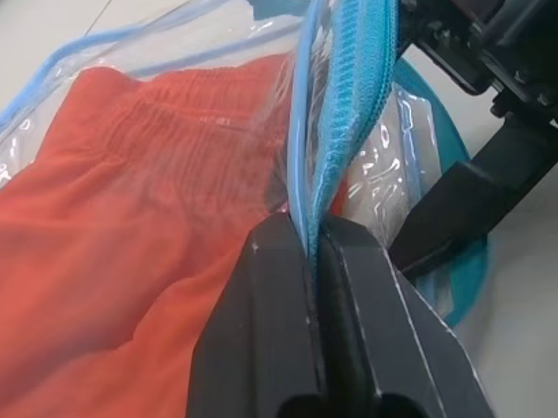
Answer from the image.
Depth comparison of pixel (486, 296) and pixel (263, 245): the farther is pixel (486, 296).
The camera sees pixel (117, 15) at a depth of 14.1 inches.
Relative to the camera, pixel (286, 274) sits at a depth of 2.7 inches.
